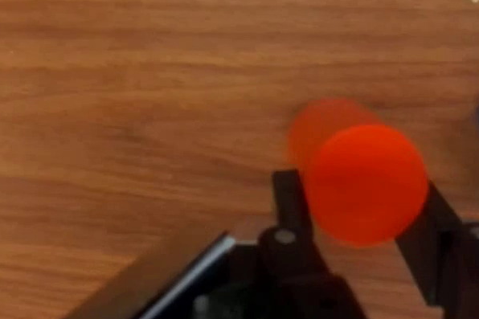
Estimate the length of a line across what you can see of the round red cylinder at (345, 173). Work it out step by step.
Real size ≈ 3.0 cm
Opposite edges: (303, 189), (415, 147)
Size in pixels = sqrt((415 - 303)^2 + (189 - 147)^2) = 120 px
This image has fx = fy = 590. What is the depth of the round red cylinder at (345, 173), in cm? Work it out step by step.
Depth = focal length * real size / size in pixels = 590 * 3.0 / 120 = 14.8 cm
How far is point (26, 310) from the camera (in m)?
0.23
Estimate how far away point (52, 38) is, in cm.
21.0
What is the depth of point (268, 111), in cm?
20.3
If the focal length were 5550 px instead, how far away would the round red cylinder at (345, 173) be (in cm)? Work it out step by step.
Depth = focal length * real size / size in pixels = 5550 * 3.0 / 120 = 138.8 cm
